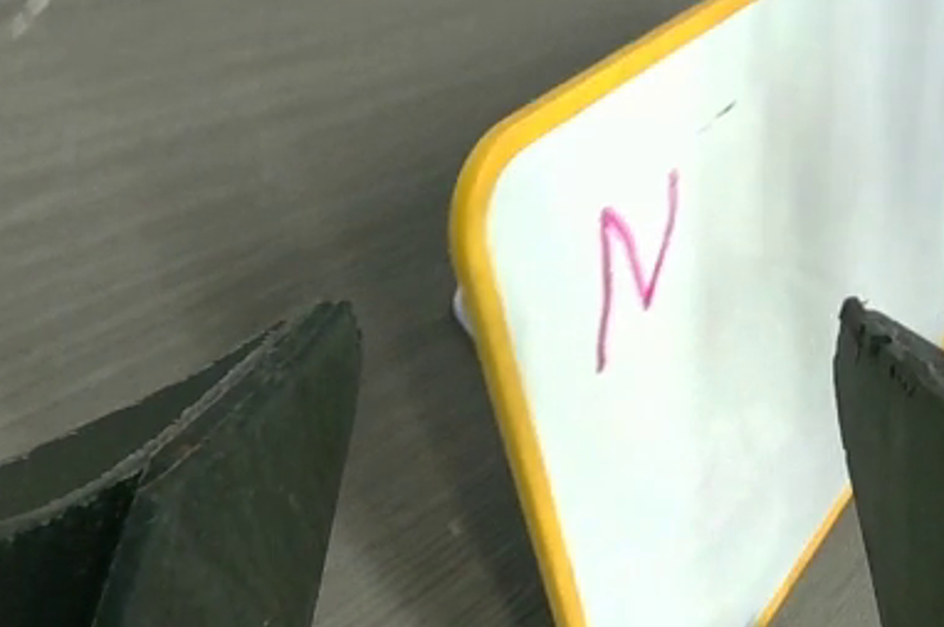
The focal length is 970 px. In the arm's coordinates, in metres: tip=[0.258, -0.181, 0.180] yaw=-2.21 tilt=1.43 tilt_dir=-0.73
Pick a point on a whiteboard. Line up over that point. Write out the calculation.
Whiteboard: at (668, 228)
Spot straight below the gripper: (270, 526)
Gap right in the image ≈ 0.054 m
Gap up in the image ≈ 0.058 m
Image right, in the arm's axes = (cos(yaw), sin(yaw)) = (cos(-2.21), sin(-2.21)) = (-0.597, -0.803)
Image up, in the arm's axes = (-sin(yaw), cos(yaw)) = (0.803, -0.597)
Move = gap right * image right + gap up * image up = 0.054 * (-0.597, -0.803) + 0.058 * (0.803, -0.597) = (0.014, -0.078) m
Goal = tip + move = (0.258, -0.181) + (0.014, -0.078) = (0.272, -0.259) m
Distance to move = sqrt(0.014^2 + (-0.078)^2) = 0.079 m
Lined up to begin with (within 0.02 m)? 0.079 >= 0.02, so no
